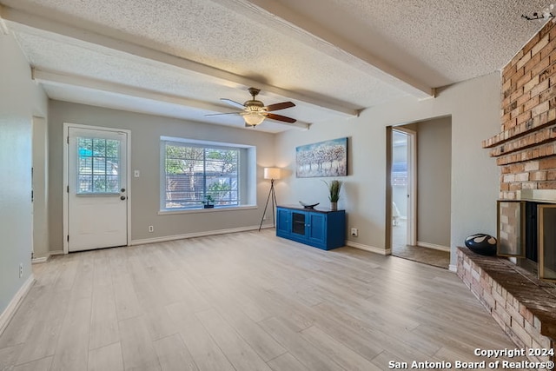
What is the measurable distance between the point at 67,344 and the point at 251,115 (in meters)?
2.60

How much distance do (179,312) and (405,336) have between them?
1.75 meters

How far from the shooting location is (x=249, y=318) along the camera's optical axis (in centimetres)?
206

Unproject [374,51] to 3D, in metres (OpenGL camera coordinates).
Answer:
(0.90, 1.25, -2.41)

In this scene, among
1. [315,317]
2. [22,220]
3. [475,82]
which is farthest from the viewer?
[475,82]

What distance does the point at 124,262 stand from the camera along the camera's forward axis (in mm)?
3480

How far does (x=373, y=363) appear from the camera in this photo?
5.09ft

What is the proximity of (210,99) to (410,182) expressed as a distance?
11.9ft

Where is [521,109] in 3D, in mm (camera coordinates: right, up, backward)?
(2236, 701, -2367)

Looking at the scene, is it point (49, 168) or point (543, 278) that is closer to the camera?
point (543, 278)

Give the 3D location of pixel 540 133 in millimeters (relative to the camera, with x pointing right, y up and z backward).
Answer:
(1971, 391, -1936)

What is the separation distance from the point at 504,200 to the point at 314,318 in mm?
2097

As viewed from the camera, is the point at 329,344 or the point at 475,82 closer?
the point at 329,344

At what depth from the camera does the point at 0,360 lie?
156cm

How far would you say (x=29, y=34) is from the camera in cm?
203

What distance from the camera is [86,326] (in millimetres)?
1940

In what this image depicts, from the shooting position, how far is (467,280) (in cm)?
265

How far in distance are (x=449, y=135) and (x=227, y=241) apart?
416 centimetres

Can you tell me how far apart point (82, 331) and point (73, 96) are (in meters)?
3.32

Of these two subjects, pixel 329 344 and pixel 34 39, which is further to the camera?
pixel 34 39

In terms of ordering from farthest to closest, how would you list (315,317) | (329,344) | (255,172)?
(255,172) → (315,317) → (329,344)

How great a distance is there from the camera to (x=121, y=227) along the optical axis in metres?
4.36

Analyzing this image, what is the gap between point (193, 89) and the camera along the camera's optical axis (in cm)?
344
